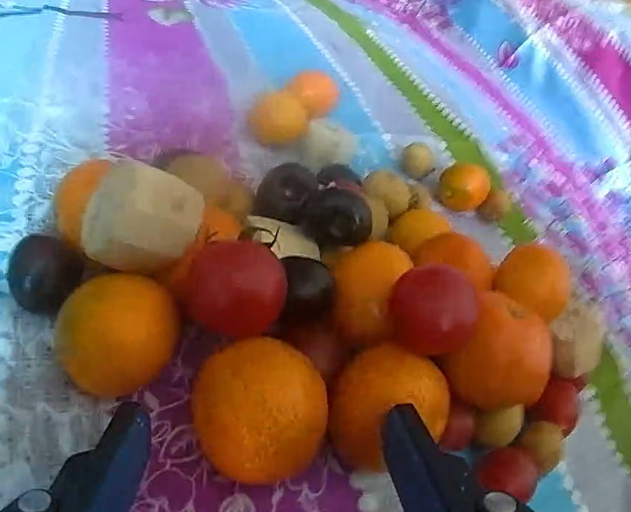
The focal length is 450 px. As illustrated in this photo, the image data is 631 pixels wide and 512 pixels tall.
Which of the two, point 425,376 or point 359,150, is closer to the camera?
point 425,376

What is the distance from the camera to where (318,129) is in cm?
26.4

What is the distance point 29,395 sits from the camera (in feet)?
0.356

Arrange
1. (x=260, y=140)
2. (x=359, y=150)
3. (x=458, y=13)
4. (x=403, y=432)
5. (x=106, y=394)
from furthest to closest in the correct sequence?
(x=458, y=13) → (x=359, y=150) → (x=260, y=140) → (x=106, y=394) → (x=403, y=432)

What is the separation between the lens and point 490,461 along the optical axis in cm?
15.0

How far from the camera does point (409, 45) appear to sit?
0.535 meters

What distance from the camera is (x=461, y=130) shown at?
0.385m

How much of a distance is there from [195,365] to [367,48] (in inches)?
16.46

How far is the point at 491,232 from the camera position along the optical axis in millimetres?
288

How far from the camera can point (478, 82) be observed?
0.544 metres

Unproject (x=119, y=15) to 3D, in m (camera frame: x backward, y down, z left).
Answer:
(-0.305, -0.202, 0.151)

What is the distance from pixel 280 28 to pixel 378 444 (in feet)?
1.295

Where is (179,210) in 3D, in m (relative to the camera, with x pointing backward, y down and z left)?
(-0.124, -0.013, 0.038)

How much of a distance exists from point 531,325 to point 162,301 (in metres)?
0.125

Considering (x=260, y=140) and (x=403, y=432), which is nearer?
(x=403, y=432)

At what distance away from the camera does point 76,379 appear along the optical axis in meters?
0.112

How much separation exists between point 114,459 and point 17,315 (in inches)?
2.99

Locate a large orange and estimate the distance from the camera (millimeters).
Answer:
[259,409], 108 millimeters
